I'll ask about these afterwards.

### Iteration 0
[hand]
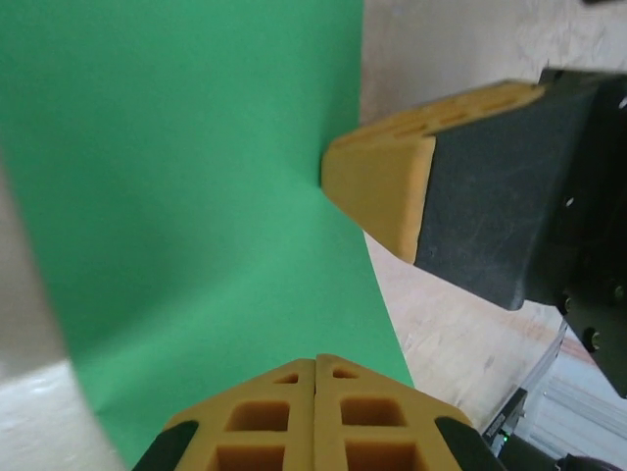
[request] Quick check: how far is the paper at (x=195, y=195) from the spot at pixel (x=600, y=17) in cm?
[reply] 33.8 cm
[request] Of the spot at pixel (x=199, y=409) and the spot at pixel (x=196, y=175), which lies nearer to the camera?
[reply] The spot at pixel (x=199, y=409)

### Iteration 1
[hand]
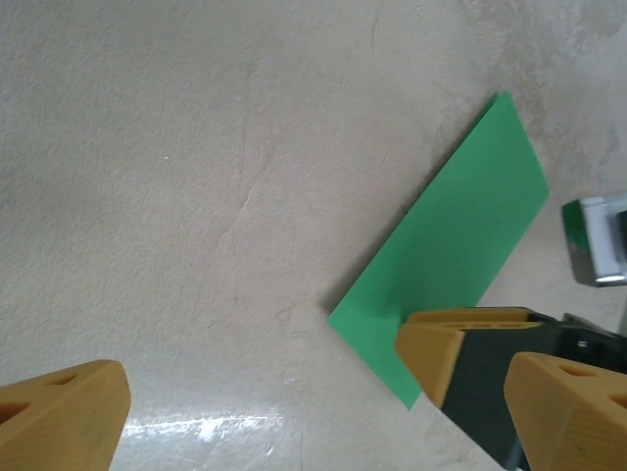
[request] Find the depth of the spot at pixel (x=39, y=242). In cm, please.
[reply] 13.1 cm
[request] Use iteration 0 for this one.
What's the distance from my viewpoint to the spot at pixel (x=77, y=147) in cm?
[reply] 7.5 cm
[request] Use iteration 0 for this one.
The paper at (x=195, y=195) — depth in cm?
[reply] 9.7 cm
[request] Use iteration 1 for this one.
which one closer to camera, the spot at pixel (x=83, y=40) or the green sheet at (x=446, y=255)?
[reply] The spot at pixel (x=83, y=40)
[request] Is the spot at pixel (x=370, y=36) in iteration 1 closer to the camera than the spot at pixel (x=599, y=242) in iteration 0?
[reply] No
